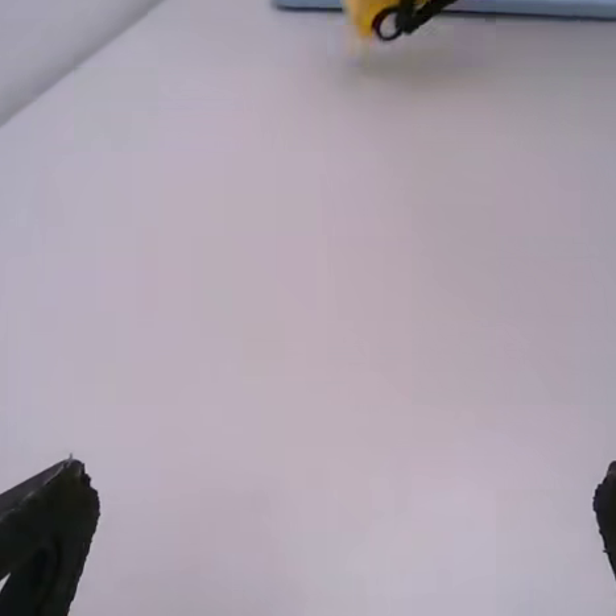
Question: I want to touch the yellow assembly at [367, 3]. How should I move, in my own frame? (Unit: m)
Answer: Shift 0.021 m to the right, 0.107 m up and 0.380 m forward.

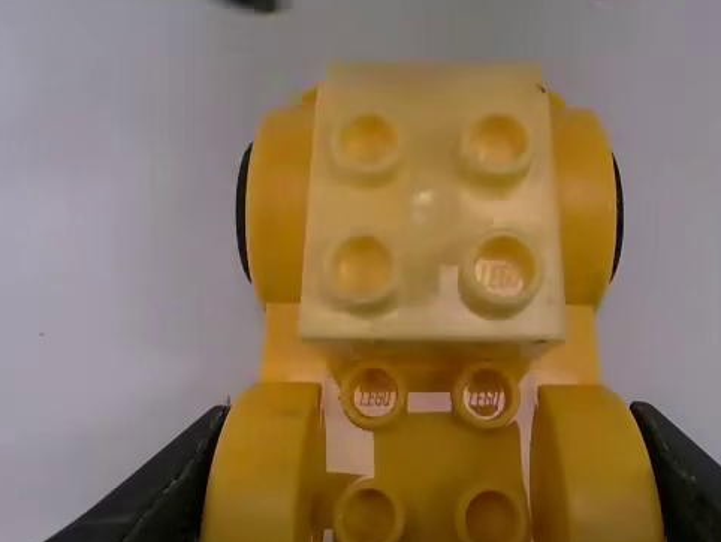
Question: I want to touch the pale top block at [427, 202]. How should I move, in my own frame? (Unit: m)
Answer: Shift 0.002 m to the right, 0.042 m up and 0.000 m back.

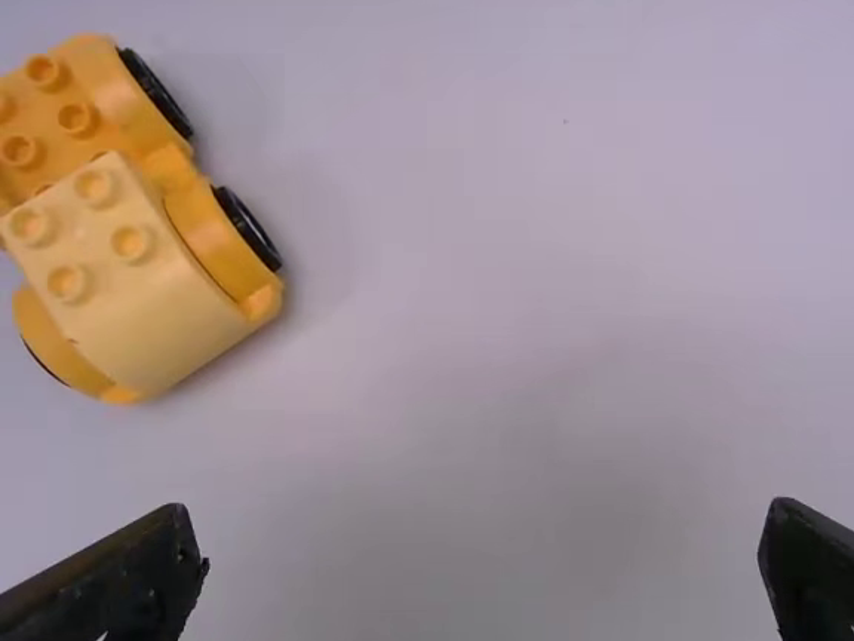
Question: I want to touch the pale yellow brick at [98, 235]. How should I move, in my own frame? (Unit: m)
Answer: Shift 0.087 m to the left, 0.033 m up and 0.057 m forward.

